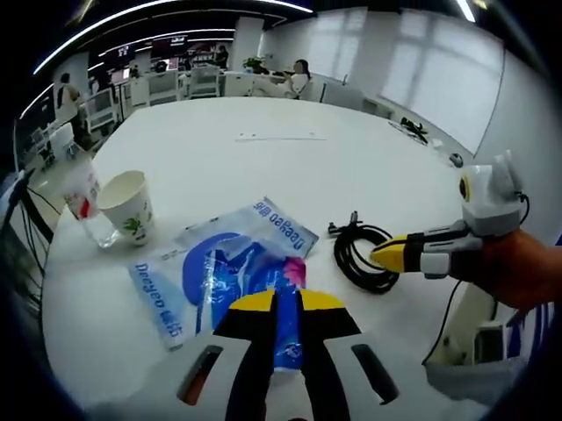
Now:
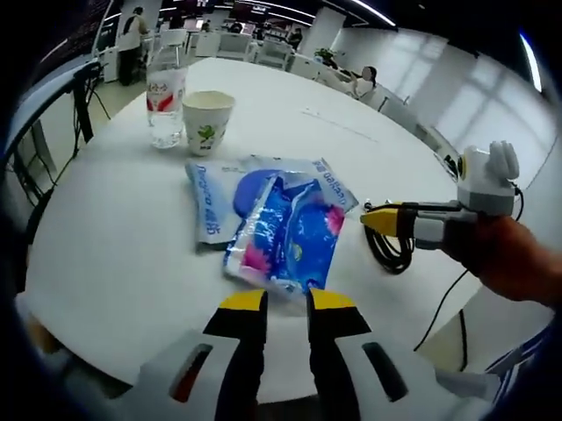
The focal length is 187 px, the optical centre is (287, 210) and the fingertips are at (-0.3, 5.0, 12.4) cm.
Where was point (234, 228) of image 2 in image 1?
[193, 320]
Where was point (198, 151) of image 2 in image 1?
[136, 242]
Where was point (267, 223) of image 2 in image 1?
[222, 304]
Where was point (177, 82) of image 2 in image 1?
[85, 184]
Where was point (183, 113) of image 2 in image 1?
[104, 214]
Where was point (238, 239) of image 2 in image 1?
[200, 329]
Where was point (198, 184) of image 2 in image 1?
[143, 290]
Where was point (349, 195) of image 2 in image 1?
[305, 232]
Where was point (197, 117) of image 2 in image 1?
[116, 214]
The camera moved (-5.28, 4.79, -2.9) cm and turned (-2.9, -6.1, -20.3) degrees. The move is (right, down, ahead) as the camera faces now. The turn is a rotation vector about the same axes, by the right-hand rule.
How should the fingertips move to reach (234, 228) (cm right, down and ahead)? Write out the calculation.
Same point in image 1: (193, 320)
Lens distortion: too large to triangulate
Estimated depth ≈ 19.0 cm
Right of the camera ≈ -5.6 cm
Down from the camera ≈ 1.9 cm
Offset = (right, down, depth) - fingertips = (-5.6, 1.9, 19.0) - (-0.3, 5.0, 12.4) = (-5.3, -3.1, 6.6) cm
Would the fingertips close on that exact spot? no
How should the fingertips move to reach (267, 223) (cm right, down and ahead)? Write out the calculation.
Same point in image 1: (222, 304)
Lens distortion: too large to triangulate
Estimated depth ≈ 19.2 cm
Right of the camera = (x - centre x) * depth / focal length = (267 - 287) * 19.2 / 187 = -2.1 cm
Down from the camera = (y - centre y) * depth / focal length = (223 - 210) * 19.2 / 187 = 1.3 cm
Offset = (right, down, depth) - fingertips = (-2.1, 1.3, 19.2) - (-0.3, 5.0, 12.4) = (-1.8, -3.7, 6.8) cm
Would the fingertips close on that exact spot? no
